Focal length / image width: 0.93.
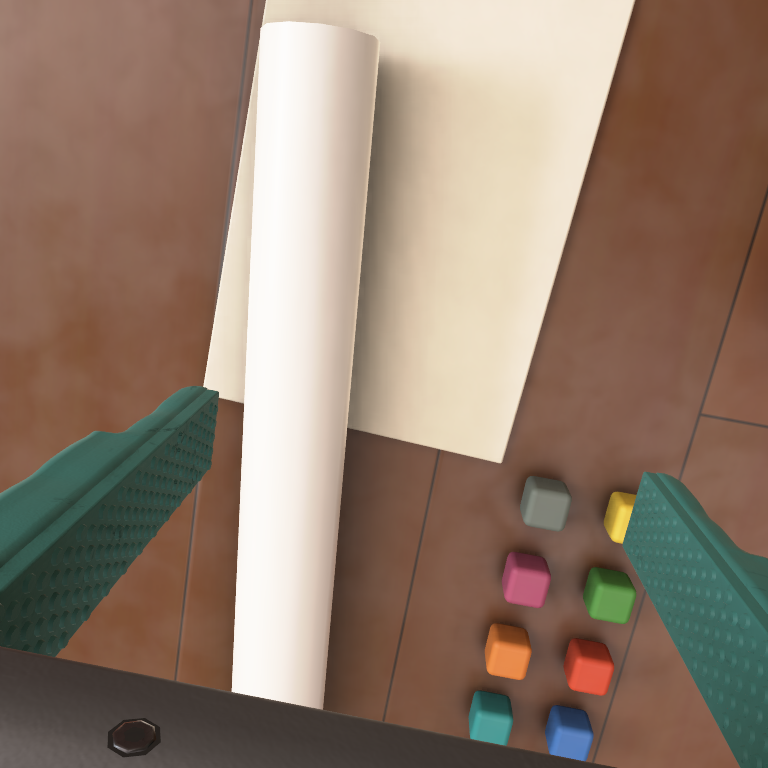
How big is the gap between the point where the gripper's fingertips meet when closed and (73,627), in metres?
0.104

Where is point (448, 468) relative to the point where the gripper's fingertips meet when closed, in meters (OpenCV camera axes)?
(0.027, 0.026, 0.218)

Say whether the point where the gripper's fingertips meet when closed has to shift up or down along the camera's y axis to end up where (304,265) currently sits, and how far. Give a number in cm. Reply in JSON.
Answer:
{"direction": "up", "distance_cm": 8.0}

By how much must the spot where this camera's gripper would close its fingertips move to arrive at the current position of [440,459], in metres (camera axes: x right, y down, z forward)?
(0.022, 0.020, 0.217)

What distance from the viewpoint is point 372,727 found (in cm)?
7.3

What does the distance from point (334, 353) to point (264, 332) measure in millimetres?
36

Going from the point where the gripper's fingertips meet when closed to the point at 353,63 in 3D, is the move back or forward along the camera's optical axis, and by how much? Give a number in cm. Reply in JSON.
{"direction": "forward", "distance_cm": 11.4}

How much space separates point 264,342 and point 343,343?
0.039 meters

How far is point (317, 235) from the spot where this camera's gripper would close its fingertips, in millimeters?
166

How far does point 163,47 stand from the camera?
37.4cm

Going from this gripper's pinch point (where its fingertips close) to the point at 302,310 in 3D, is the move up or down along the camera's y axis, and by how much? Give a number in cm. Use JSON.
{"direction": "up", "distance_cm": 6.0}

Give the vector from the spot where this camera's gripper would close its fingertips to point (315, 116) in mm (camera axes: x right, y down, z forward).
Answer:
(-42, -144, 114)

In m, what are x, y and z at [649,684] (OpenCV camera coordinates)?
(0.168, 0.190, 0.453)

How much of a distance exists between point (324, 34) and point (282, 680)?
0.333 metres

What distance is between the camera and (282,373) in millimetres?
355

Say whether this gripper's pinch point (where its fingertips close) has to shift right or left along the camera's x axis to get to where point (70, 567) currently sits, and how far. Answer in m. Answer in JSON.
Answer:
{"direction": "left", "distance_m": 0.065}

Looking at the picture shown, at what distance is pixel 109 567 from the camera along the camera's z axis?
0.461 feet

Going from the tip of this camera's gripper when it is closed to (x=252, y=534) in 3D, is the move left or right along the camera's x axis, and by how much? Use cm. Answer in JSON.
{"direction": "left", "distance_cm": 8.2}

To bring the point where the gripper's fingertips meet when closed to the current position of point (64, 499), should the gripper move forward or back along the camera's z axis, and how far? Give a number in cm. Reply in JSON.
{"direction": "back", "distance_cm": 7.9}

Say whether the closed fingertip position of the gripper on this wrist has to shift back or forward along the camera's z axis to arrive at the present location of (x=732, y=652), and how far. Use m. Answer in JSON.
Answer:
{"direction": "back", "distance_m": 0.070}
